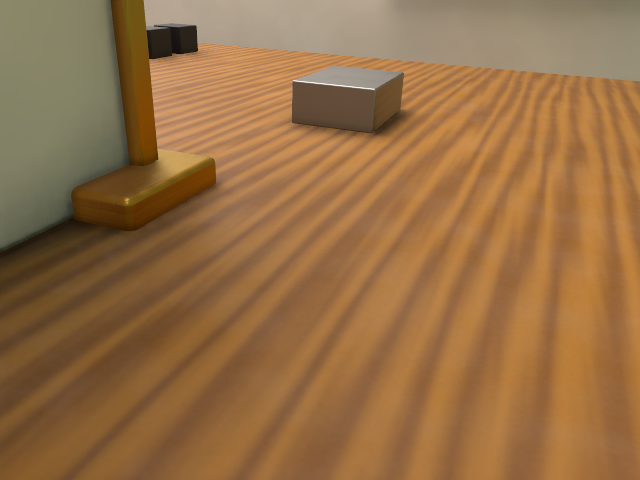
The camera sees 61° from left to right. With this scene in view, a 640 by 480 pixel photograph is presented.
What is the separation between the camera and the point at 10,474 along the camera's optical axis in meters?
0.163

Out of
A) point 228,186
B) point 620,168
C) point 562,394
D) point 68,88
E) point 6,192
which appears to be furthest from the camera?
point 620,168

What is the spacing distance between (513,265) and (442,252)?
3.9cm

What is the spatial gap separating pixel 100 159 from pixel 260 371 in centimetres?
20.3

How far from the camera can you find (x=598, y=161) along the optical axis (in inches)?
19.41

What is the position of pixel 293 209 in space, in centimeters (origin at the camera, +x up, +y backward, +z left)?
(2.0, -36.0, 1.8)

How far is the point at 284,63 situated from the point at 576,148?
0.604 metres

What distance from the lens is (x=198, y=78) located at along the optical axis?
0.806m

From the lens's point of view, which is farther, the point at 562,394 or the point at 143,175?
the point at 143,175

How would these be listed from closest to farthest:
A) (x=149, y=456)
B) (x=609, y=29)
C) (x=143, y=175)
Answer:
(x=149, y=456), (x=143, y=175), (x=609, y=29)

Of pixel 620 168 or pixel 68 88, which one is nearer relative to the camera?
pixel 68 88

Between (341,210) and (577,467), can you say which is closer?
(577,467)

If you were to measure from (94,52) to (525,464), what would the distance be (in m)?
0.309

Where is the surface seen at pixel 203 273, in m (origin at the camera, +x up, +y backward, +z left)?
(-0.017, -0.278, 0.060)

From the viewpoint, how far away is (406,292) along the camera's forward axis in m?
0.269

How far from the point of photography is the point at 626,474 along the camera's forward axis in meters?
0.172

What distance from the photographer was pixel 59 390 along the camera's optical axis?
196mm

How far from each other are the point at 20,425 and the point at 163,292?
0.298 feet

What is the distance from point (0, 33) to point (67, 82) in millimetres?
47

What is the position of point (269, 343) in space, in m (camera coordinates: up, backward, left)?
(-0.044, -0.227, 0.021)

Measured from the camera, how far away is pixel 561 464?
175 mm

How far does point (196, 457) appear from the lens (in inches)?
6.75

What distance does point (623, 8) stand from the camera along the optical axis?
1293 millimetres
